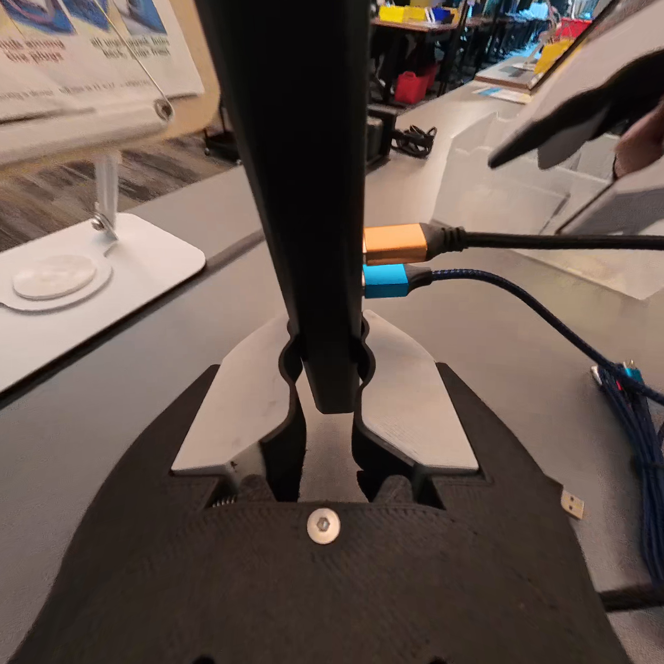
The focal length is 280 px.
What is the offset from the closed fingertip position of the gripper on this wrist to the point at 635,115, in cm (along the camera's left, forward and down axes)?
(-16.4, 0.6, -10.7)

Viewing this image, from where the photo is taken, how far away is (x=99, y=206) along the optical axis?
0.885ft

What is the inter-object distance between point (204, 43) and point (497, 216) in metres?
0.347

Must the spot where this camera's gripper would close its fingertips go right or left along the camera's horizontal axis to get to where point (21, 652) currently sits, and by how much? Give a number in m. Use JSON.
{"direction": "left", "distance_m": 0.045}

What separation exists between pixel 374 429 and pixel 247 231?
33.7 cm

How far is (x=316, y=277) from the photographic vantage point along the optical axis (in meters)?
0.072

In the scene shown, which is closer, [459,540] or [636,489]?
[459,540]

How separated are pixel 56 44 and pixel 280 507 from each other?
0.834ft

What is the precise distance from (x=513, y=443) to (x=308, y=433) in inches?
5.83

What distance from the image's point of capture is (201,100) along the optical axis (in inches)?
8.53

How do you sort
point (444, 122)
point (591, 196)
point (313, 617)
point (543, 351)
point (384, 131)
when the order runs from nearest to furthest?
point (313, 617) < point (543, 351) < point (591, 196) < point (384, 131) < point (444, 122)

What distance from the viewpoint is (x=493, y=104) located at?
1050 millimetres

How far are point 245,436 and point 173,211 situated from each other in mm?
394

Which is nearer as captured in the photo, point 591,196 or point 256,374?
point 256,374

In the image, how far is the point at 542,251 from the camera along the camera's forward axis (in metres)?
0.351

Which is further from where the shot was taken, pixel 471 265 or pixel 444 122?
pixel 444 122

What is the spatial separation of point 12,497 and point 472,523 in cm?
24.1

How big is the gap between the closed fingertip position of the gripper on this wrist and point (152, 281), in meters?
0.222

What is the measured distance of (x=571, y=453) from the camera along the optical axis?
0.664 ft

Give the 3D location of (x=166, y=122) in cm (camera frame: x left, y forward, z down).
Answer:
(11.2, 18.8, -14.2)

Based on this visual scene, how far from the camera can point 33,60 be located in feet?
0.476

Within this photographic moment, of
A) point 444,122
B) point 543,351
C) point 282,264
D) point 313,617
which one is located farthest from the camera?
point 444,122

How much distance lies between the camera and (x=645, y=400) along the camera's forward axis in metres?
0.216

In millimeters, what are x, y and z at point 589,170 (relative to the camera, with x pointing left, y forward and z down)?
(-385, 416, -242)

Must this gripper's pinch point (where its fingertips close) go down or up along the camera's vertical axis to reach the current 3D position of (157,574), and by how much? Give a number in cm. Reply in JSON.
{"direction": "down", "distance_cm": 4.8}

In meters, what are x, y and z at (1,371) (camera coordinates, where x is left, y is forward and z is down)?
(0.239, 0.201, 0.029)

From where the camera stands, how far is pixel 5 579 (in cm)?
13.8
